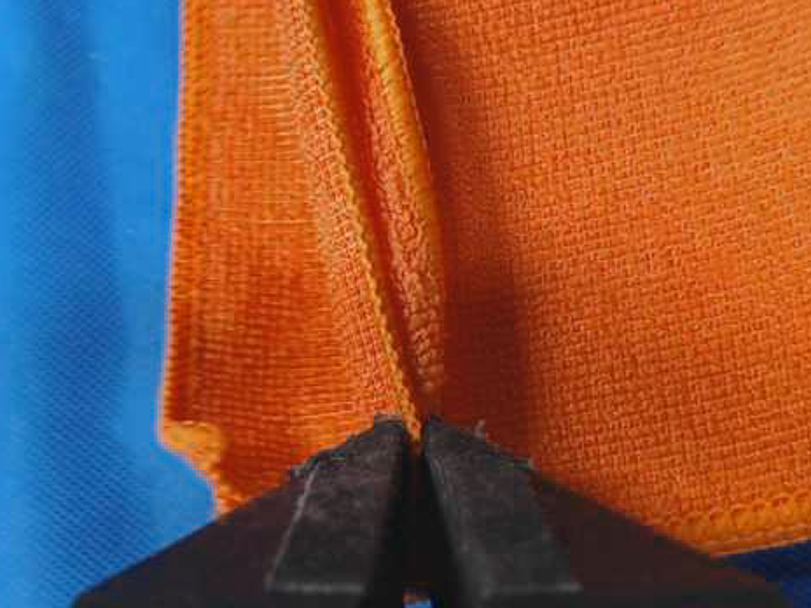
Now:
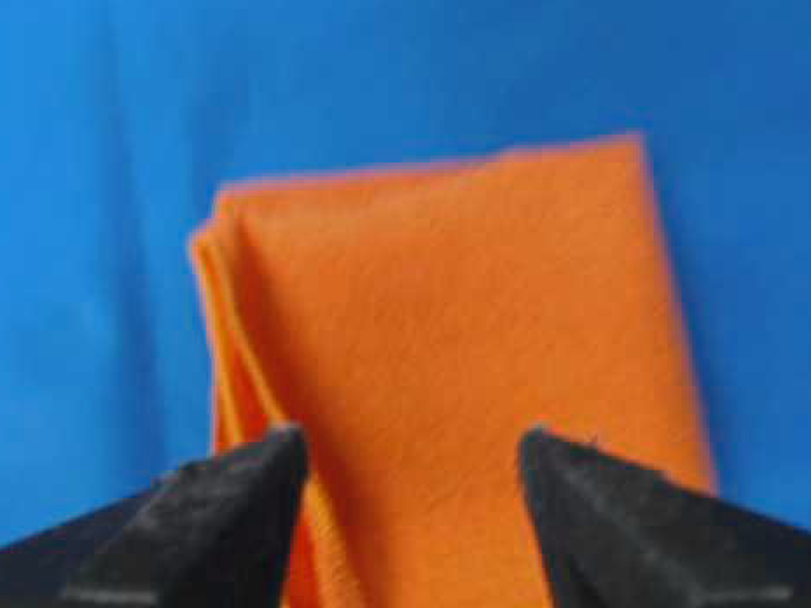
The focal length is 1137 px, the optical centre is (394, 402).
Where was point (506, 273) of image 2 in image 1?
out of view
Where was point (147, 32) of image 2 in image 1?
out of view
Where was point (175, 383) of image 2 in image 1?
[120, 82]
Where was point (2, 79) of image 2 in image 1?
out of view
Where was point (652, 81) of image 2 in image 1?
out of view
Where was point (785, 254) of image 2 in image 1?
out of view
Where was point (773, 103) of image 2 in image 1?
out of view
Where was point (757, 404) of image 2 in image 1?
out of view
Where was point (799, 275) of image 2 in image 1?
out of view
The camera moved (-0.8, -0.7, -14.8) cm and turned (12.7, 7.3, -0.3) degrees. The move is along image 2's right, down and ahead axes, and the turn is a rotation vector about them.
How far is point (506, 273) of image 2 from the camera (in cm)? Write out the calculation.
In image 1: out of view, so can't triangulate
Estimated depth ≈ 35.3 cm
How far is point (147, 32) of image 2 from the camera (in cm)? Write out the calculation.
In image 1: out of view, so can't triangulate
Estimated depth ≈ 39.3 cm
